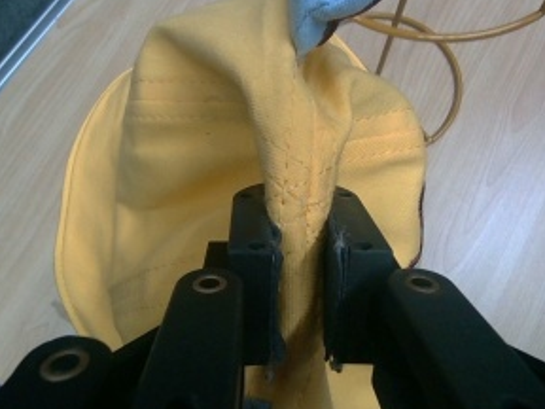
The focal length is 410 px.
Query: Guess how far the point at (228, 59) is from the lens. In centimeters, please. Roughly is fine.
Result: Maybe 10 centimeters.
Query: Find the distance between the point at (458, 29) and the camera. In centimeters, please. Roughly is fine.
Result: 42 centimeters, roughly.
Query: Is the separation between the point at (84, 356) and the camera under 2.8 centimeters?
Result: no
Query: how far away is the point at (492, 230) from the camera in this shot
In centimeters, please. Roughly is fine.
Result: Approximately 36 centimeters.
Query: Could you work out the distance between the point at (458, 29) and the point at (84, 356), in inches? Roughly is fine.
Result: They're about 18 inches apart.
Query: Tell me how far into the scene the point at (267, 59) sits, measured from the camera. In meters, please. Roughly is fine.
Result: The point at (267, 59) sits about 0.09 meters away.
